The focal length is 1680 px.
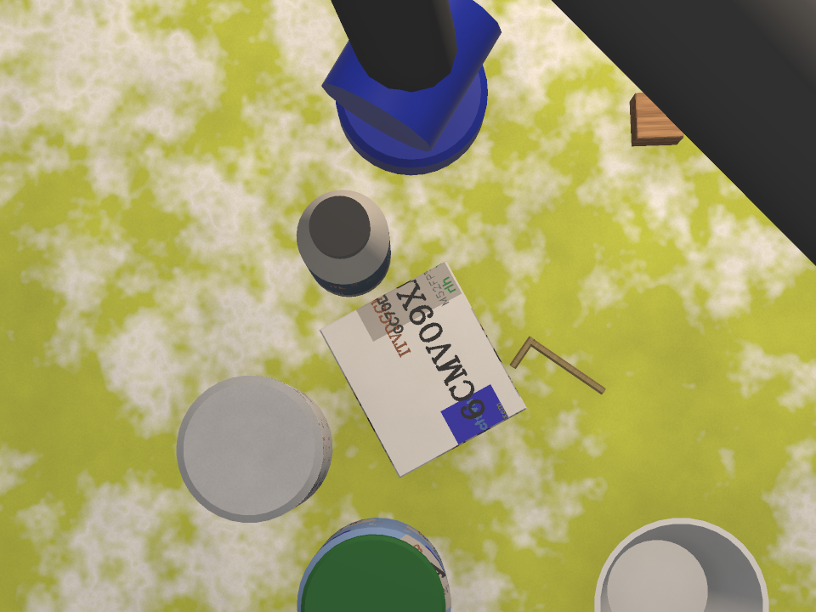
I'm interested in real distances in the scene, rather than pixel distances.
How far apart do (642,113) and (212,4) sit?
25.5 cm

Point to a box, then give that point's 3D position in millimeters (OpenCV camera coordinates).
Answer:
(422,369), at (8, 35, 922)

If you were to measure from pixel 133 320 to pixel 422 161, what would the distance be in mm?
188

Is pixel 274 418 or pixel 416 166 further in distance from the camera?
pixel 416 166

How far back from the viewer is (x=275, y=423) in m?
0.84

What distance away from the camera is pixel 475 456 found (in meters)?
0.95

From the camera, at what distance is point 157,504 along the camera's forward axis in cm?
94.7

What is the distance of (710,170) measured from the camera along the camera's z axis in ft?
3.15

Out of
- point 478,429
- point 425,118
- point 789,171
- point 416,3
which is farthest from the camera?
point 478,429

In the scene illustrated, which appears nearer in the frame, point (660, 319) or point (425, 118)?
point (425, 118)

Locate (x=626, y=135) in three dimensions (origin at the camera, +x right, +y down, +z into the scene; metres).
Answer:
(0.125, -0.098, 0.963)

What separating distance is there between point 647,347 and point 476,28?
0.23m

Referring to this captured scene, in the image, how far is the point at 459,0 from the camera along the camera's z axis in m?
0.82

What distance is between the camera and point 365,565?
2.687ft

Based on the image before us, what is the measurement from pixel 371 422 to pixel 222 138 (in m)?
0.19

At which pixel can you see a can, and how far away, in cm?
(253,449), 84.0 cm

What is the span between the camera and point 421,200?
96.0 centimetres

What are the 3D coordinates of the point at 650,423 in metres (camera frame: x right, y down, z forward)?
(0.137, 0.067, 0.950)

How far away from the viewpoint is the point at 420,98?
824 mm
